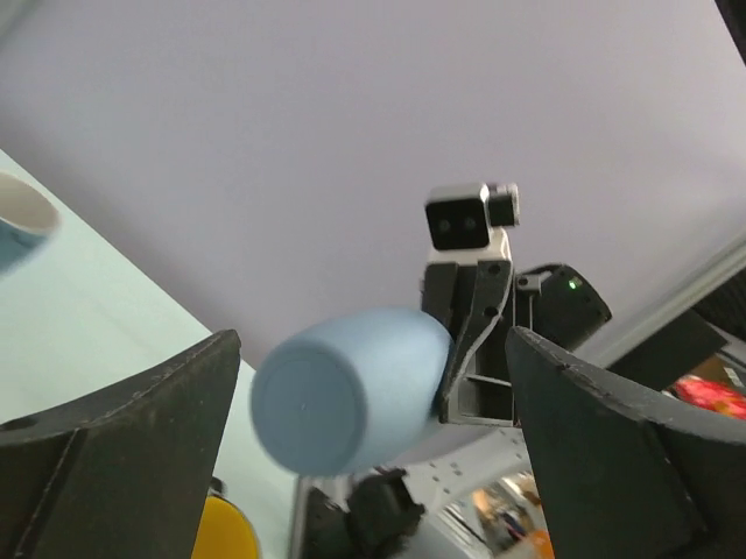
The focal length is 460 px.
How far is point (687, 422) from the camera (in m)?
0.07
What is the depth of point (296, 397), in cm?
17.2
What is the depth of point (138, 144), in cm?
68.4
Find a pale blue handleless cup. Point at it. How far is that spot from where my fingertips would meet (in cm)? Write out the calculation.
Where the fingertips would meet: pixel (371, 337), depth ≈ 14.9 cm
Pale blue handleless cup: pixel (343, 396), depth ≈ 16.6 cm
Forward = object depth - fingertip depth = 16.6 - 14.9 = 1.7 cm
Right of the fingertips ≈ -1.0 cm
Down from the fingertips ≈ 2.4 cm
Distance = √(forward² + right² + down²) = √(1.7² + (-1.0)² + 2.4²) = 3.1 cm
